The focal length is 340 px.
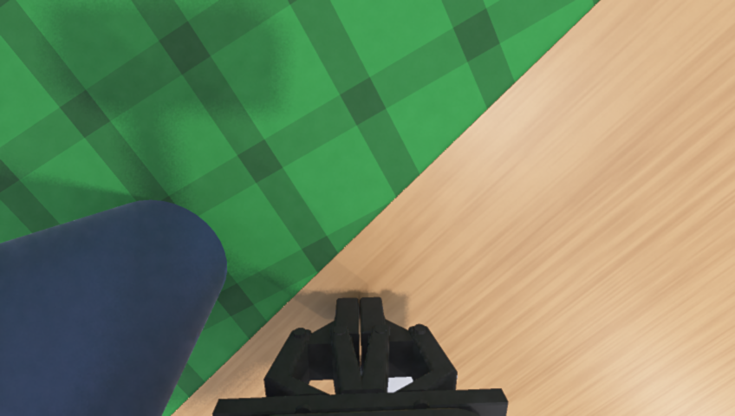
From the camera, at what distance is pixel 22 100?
129 millimetres

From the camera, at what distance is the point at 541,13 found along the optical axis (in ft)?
0.405

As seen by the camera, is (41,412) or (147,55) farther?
(147,55)

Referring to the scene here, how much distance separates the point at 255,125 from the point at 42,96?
0.257ft

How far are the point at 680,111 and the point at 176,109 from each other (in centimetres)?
19.6

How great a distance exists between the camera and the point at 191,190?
14.2 cm

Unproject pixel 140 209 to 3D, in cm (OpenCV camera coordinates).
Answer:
(-8.4, 0.0, 12.8)

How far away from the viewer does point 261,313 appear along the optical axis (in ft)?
0.529

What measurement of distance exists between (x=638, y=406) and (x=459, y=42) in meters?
0.208

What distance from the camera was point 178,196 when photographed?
0.142 metres

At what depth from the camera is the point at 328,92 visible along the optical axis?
131 millimetres

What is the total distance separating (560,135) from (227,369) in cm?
18.5

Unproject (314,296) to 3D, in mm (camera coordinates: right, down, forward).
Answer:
(-24, 41, 158)

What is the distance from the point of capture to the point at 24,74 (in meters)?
0.126

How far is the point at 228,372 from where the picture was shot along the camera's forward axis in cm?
17.1

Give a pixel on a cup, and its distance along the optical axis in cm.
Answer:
[105,310], 8.0 cm

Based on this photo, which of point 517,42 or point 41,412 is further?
point 517,42
